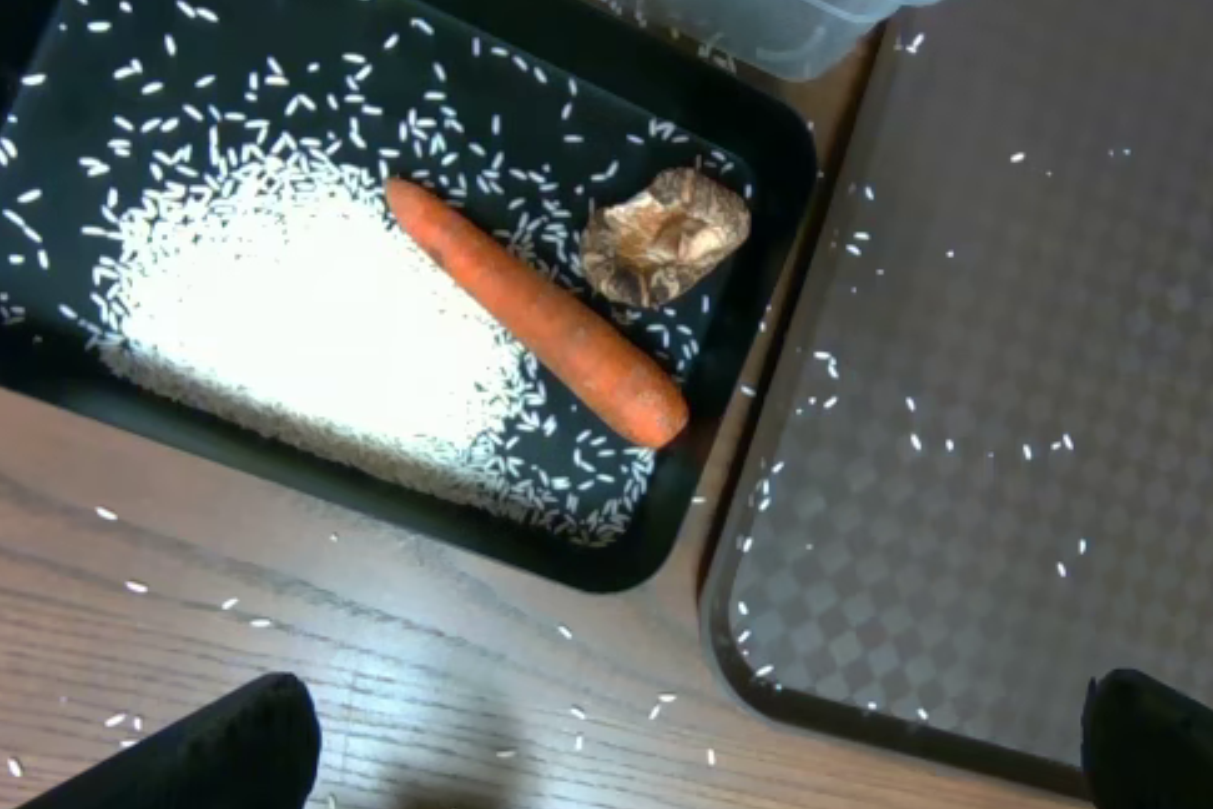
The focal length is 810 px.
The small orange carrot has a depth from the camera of 29 centimetres.
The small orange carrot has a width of 2 centimetres.
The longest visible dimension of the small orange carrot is 13 centimetres.
